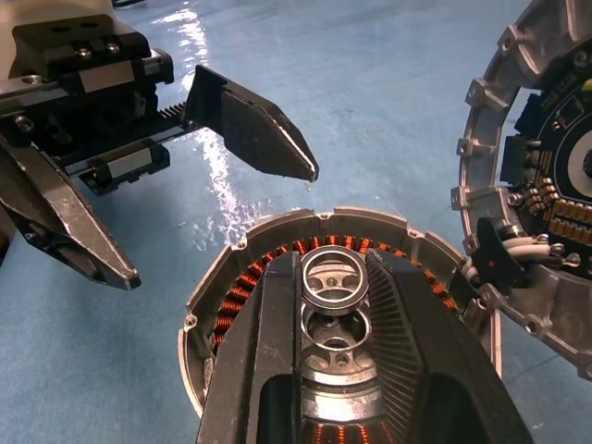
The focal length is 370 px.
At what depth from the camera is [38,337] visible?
0.17 m

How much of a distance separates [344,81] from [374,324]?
0.839ft

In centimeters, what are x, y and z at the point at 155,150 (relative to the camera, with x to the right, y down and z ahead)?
(-5.7, -3.0, 15.3)

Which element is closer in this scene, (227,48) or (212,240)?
(212,240)

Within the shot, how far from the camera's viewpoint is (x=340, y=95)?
0.28 metres

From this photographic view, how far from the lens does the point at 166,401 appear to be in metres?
0.14

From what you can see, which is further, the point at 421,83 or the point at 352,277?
the point at 421,83

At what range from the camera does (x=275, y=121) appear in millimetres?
129

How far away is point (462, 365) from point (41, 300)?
0.667ft

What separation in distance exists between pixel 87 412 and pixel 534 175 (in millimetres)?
178

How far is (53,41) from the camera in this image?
11.9cm

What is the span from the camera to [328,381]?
0.295 ft

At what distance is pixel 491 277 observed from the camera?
107 mm

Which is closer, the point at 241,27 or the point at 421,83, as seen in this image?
the point at 421,83

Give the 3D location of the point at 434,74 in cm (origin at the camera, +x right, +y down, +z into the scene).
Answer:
(11.6, -12.0, 29.5)

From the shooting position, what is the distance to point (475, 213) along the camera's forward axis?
11.7 cm

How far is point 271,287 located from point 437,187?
147 mm
